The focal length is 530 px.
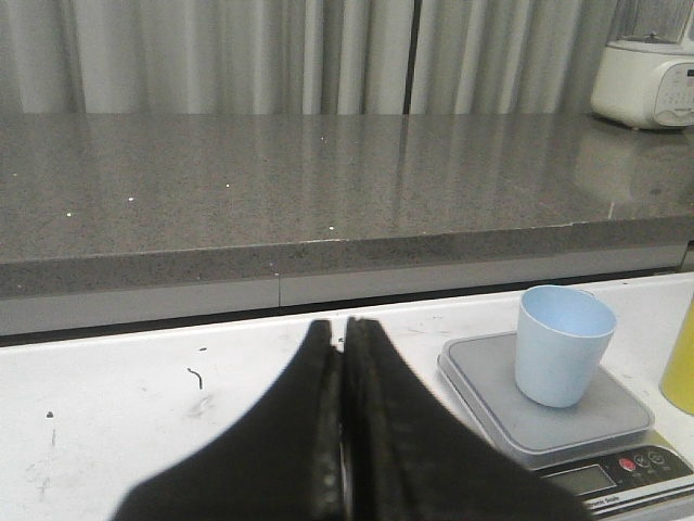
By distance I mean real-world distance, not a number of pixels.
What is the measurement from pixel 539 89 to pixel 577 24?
0.17m

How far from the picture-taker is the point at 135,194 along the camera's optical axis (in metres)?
0.69

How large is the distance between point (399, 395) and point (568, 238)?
2.188 feet

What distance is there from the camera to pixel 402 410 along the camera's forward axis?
3.07 inches

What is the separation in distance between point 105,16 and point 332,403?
1.13 m

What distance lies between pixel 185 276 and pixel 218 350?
3.40 inches

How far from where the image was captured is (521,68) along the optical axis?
1.29 meters

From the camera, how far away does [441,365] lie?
52.0 centimetres

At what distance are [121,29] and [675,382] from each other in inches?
42.23

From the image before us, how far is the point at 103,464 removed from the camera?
427 millimetres

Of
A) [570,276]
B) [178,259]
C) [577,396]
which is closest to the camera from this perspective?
[577,396]

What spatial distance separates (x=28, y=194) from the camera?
0.68 m

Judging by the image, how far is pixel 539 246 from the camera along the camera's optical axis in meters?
0.68

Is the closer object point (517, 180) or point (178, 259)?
point (178, 259)

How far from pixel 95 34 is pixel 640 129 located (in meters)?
1.17

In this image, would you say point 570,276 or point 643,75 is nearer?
point 570,276

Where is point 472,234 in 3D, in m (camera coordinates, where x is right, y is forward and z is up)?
(0.151, 0.644, 0.002)

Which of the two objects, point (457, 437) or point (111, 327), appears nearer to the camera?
point (457, 437)

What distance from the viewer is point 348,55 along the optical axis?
1.17 meters

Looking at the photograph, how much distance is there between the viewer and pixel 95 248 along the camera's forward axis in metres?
0.55

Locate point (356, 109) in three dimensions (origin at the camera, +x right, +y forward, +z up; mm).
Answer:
(19, 1235, 295)

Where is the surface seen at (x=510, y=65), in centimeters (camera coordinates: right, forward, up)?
(38.7, 127.7, 40.7)

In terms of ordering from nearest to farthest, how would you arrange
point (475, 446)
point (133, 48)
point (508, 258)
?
point (475, 446) → point (508, 258) → point (133, 48)
